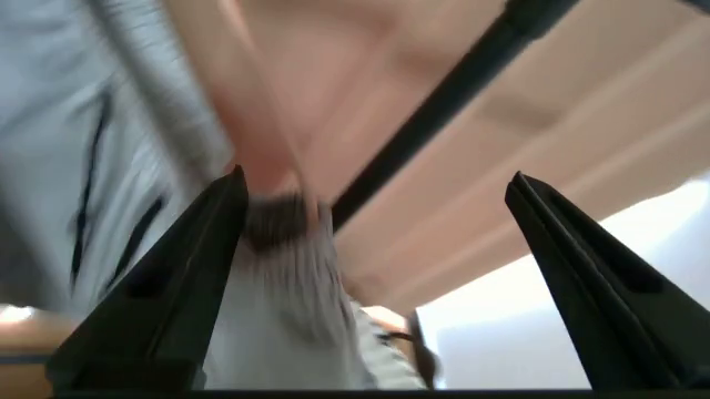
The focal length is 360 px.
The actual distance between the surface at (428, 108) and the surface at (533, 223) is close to eighty-six millimetres.
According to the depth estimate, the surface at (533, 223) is one hundred thirty-one millimetres from the camera.
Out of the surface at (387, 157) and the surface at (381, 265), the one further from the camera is the surface at (381, 265).
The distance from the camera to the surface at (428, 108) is one hundred ninety millimetres.
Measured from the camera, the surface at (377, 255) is nine hundred forty millimetres away.
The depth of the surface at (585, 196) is seven hundred twenty-six millimetres.
